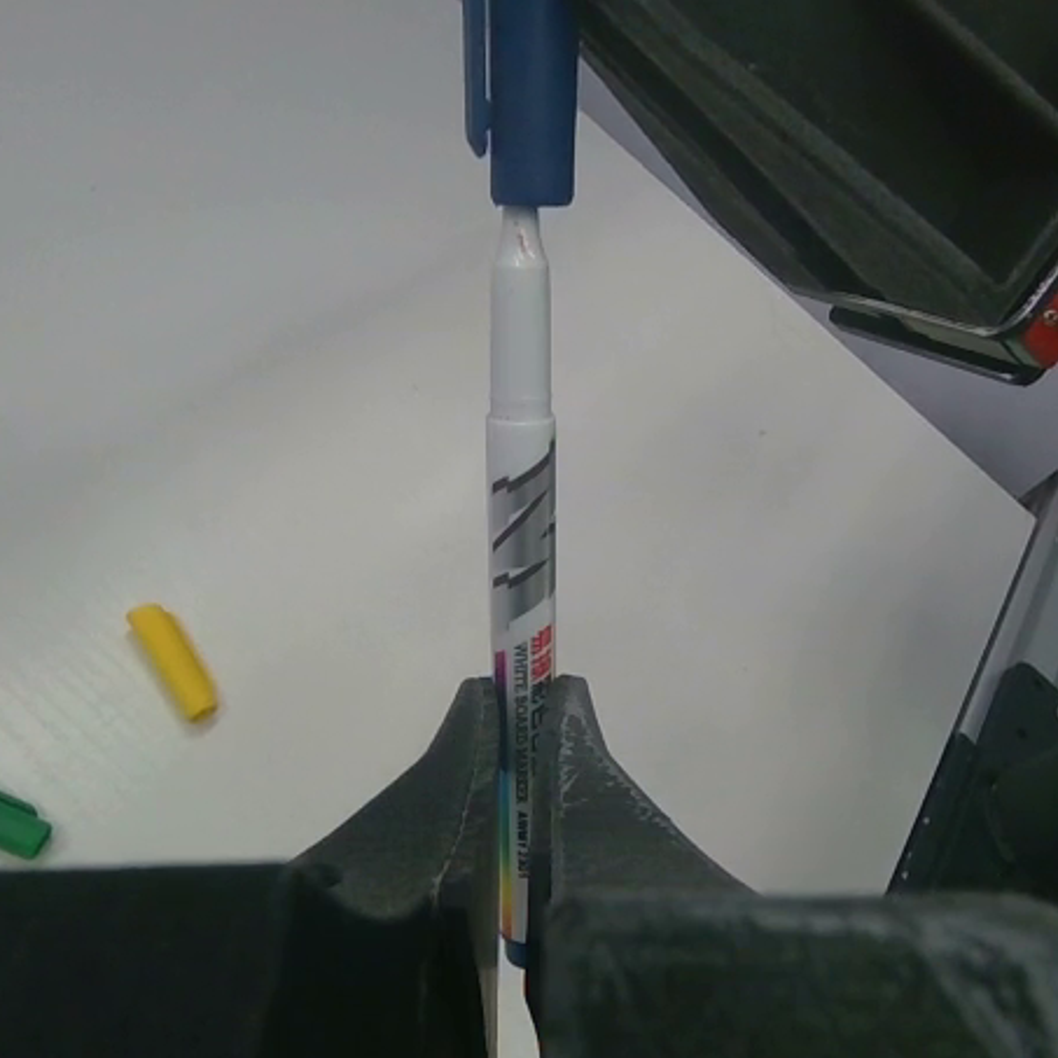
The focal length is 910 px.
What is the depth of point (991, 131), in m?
0.110
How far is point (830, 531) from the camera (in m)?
0.491
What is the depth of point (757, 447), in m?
0.502
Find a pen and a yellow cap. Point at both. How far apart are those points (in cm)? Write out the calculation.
Pen: pixel (517, 17), depth ≈ 10.5 cm
Yellow cap: pixel (176, 659), depth ≈ 29.2 cm
Gap across the image ≈ 15.8 cm
Depth gap = 29.2 - 10.5 = 18.7 cm
Total distance = sqrt(gap across the image^2 + depth gap^2) = sqrt(15.8^2 + 18.7^2) = 24.5 cm
